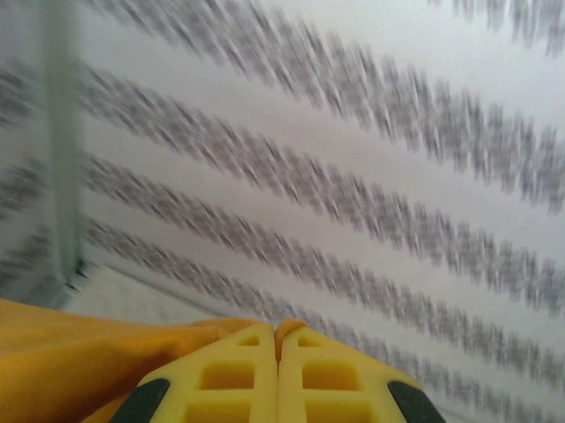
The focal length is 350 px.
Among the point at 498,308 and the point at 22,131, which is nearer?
the point at 22,131

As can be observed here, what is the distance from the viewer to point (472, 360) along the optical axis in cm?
57.4

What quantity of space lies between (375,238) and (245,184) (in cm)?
19.3

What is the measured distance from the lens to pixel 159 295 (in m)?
0.640

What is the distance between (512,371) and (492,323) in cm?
12.2

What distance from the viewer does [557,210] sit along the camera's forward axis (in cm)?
40.0

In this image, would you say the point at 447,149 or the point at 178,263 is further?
the point at 178,263

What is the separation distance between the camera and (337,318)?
1.938 ft

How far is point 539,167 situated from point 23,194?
0.643 metres

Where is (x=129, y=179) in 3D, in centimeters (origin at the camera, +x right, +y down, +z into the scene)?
(-23.0, -4.7, 52.0)

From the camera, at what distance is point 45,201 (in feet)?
1.722

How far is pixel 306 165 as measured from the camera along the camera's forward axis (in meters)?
0.441

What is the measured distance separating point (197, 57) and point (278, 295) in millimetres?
384

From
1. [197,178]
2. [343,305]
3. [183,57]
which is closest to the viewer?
[183,57]

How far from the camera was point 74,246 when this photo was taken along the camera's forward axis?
619mm

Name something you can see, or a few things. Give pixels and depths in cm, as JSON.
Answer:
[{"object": "grey-patterned striped wall", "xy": [353, 203], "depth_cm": 45.8}]

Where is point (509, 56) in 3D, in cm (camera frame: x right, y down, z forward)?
(21.1, -14.5, 32.8)

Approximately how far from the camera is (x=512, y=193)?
1.317 feet
